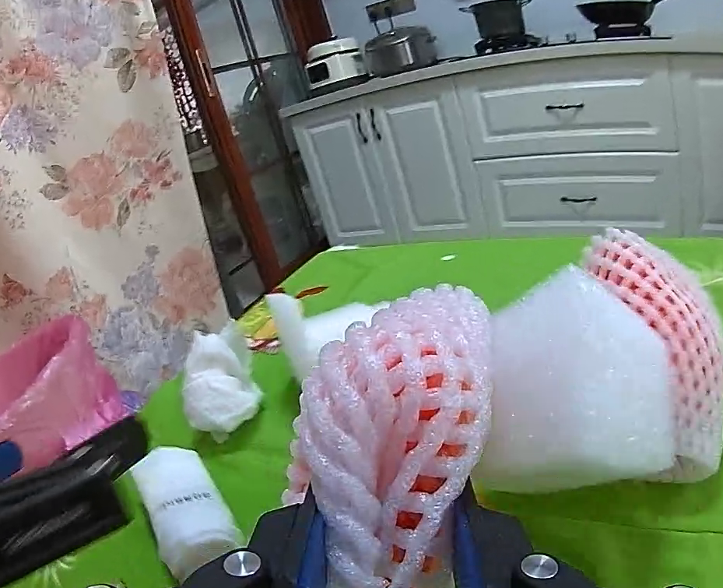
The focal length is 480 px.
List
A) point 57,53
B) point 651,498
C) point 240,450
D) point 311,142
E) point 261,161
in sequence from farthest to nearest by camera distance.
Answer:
1. point 261,161
2. point 311,142
3. point 57,53
4. point 240,450
5. point 651,498

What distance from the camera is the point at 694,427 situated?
0.395ft

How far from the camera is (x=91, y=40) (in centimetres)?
57.3

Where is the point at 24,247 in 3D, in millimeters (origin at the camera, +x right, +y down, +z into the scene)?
(-422, -73, 493)

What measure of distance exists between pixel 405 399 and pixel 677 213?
1.638 metres

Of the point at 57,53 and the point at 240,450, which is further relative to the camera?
the point at 57,53

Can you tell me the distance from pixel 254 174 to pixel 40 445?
1.984m

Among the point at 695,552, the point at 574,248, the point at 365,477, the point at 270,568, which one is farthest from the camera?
the point at 574,248

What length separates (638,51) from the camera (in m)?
1.162

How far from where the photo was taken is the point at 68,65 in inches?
21.60

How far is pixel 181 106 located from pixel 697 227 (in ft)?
6.542

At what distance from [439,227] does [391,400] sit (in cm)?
182.9

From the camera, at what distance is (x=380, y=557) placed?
0.299ft

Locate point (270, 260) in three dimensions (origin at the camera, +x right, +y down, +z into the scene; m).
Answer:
(-0.402, -0.153, 2.105)

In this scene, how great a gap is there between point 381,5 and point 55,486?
7.968ft

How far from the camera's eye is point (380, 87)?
1.696 meters

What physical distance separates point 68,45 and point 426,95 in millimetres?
1313

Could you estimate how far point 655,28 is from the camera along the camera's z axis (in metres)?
1.448

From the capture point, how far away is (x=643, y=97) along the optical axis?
1232mm

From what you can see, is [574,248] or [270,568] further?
[574,248]

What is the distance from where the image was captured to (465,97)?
156.1 cm

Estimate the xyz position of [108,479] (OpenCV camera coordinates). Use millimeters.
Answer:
(-76, 52, 120)

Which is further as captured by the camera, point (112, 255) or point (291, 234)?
point (291, 234)
